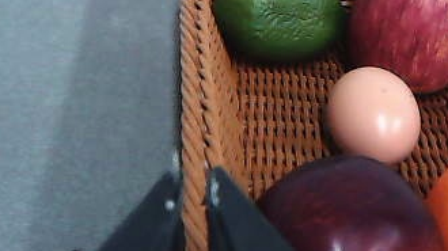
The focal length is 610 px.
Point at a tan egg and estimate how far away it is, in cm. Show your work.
Position in the image: (374, 114)
Edge pixels: (328, 102), (421, 126)
Span in pixels = √((421 - 328)² + (126 - 102)²) = 96 px
Real span ≈ 4.4 cm
Distance = focal length × real span / span in pixels = 610 × 4.4 / 96 = 28.0 cm
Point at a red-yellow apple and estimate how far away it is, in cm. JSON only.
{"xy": [414, 25], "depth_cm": 33.4}
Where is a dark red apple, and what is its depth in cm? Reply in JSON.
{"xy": [353, 236], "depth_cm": 19.3}
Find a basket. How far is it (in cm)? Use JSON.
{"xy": [211, 124], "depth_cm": 23.6}
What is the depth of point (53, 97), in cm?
33.6
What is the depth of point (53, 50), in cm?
37.2
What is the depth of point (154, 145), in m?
0.313
